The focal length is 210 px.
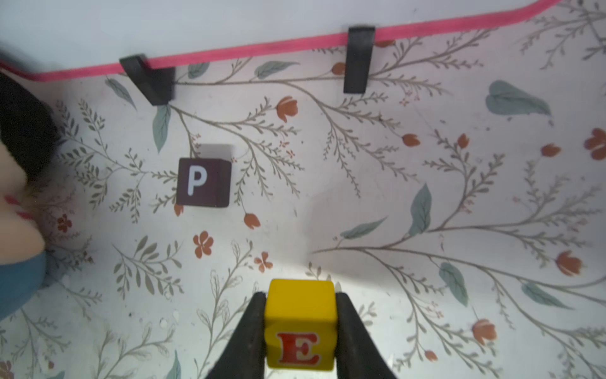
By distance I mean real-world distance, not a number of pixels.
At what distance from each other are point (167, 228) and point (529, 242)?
225mm

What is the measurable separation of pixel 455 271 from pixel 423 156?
63mm

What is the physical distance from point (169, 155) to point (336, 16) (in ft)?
0.46

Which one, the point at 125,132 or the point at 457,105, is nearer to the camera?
the point at 457,105

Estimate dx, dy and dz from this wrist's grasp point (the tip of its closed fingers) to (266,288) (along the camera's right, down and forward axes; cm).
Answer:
(-2.2, 1.2, 4.4)

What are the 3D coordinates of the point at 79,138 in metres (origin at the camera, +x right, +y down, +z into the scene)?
(-0.186, -0.037, 0.178)

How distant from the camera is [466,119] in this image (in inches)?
4.86

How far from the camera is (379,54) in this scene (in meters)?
0.14

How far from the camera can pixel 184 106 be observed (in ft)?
0.53

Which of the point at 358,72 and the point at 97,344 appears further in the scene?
the point at 97,344

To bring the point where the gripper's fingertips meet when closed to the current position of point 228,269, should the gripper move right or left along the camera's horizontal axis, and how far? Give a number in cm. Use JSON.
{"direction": "left", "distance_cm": 4.9}

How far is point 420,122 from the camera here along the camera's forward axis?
0.13 m

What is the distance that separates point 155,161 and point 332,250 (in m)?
0.14

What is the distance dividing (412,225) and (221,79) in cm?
15.9

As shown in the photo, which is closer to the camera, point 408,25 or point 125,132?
point 408,25

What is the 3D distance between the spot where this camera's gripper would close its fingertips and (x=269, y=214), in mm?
61

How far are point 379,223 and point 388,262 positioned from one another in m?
0.02

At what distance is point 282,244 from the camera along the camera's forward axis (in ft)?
0.46

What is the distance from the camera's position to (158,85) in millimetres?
148

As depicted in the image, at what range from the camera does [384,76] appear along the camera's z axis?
13.4 cm

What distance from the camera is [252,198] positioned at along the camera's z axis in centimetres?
14.5

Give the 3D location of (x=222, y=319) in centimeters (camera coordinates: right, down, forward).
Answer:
(-5.2, 8.4, 14.4)

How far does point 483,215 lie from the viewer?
11.9 cm

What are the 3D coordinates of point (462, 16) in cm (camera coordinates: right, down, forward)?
(8.2, -7.9, 10.6)

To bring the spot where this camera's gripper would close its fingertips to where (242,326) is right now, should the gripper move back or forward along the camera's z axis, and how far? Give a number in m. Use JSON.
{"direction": "back", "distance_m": 0.022}
